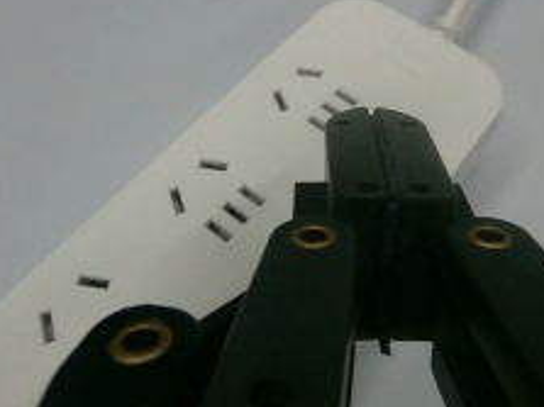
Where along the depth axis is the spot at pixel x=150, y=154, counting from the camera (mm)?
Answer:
Its depth is about 189 millimeters.
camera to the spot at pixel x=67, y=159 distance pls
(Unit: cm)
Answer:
It's roughly 19.0 centimeters from the lens.
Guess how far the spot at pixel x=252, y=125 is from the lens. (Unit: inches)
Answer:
Its depth is about 6.1 inches.
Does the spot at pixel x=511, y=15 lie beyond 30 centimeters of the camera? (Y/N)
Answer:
N
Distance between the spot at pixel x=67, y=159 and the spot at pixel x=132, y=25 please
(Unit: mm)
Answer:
It's about 65 millimeters.
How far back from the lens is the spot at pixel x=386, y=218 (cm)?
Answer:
It's roughly 8.1 centimeters from the lens.
